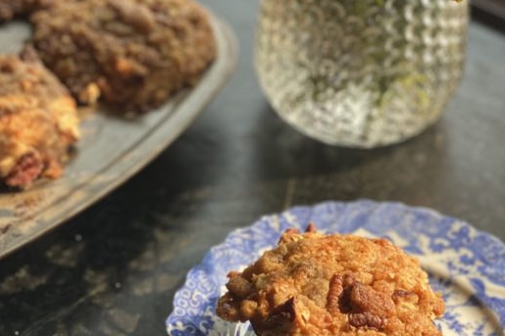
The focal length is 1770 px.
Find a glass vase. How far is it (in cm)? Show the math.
Position in the image: (359, 45)
Opposite edges: (257, 52), (466, 41)
Size in pixels = √((466 − 257)² + (52 − 41)²) = 209 px
Actual size ≈ 9.6 cm
Depth = focal length × actual size ÷ size in pixels = 1770 × 9.6 ÷ 209 = 81.3 cm
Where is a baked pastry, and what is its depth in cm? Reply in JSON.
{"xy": [337, 318], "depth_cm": 64.7}
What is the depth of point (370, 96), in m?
0.821
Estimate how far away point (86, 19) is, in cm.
83.8
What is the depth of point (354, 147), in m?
0.860
